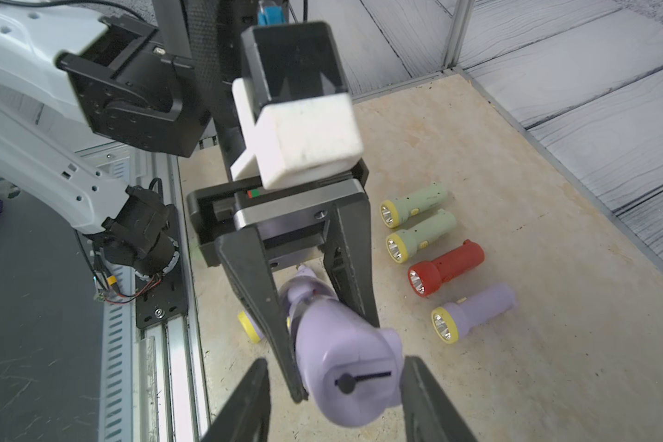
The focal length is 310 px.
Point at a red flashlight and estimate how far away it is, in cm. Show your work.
Position in the image: (429, 274)
Opposite edges: (410, 285), (482, 249)
Size in pixels = √((482 − 410)² + (285 − 249)²) = 80 px
Actual size ≈ 12.5 cm
Depth = focal length × actual size ÷ size in pixels = 310 × 12.5 ÷ 80 = 48.4 cm
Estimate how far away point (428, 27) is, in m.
0.729
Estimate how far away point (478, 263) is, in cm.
48.8
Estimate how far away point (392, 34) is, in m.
0.714
